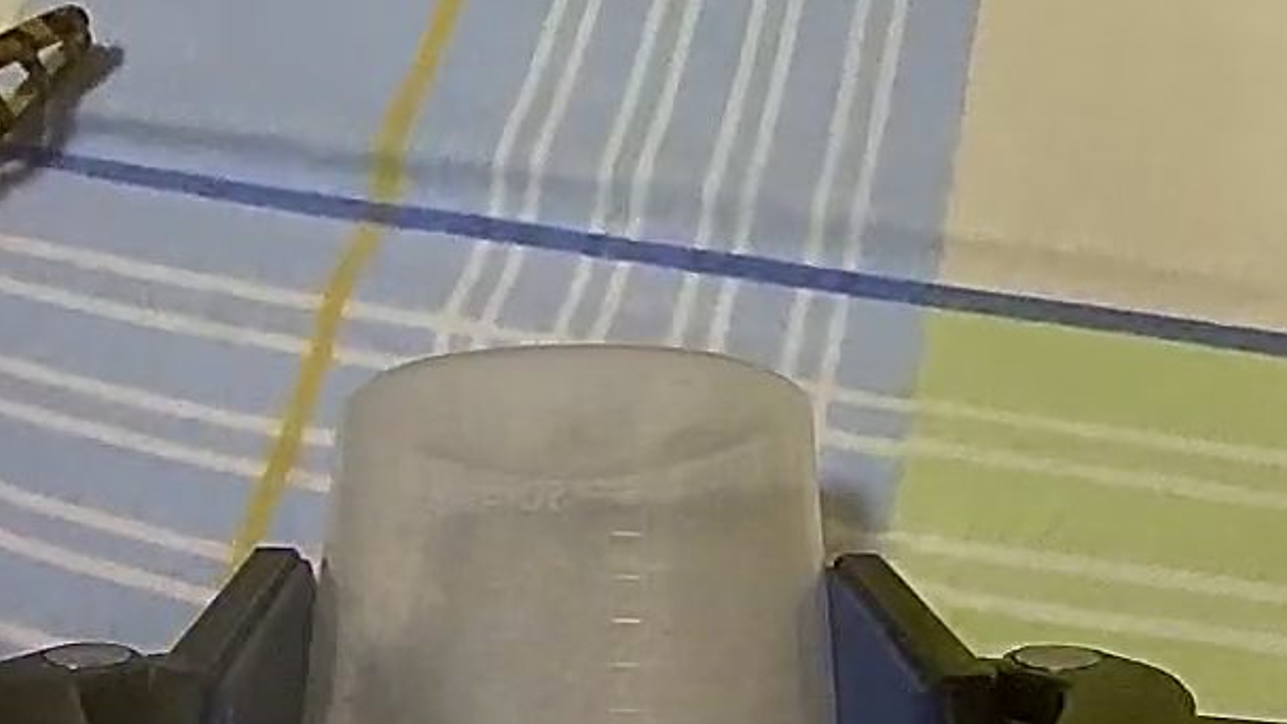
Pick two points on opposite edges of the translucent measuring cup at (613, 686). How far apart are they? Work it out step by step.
Physical size ≈ 4.2 cm
Opposite edges: (312, 686), (828, 686)
Apparent size = 828 - 312 = 516 px
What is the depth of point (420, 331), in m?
0.204
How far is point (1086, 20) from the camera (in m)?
0.215
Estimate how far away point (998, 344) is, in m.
0.191
